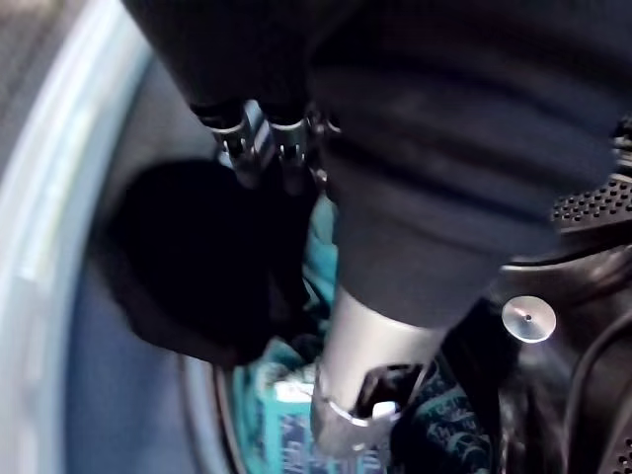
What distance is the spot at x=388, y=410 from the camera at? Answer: 6.3 centimetres
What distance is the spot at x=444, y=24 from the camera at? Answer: 3.2 centimetres
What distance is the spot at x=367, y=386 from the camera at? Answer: 6.1 centimetres
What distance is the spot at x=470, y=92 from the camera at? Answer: 3.4 centimetres
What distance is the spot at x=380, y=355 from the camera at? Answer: 5.7 centimetres
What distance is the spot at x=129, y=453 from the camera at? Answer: 13.0 centimetres
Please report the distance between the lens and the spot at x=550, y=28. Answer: 3.1 centimetres
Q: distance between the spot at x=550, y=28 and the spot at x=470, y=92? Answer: 0.9 centimetres
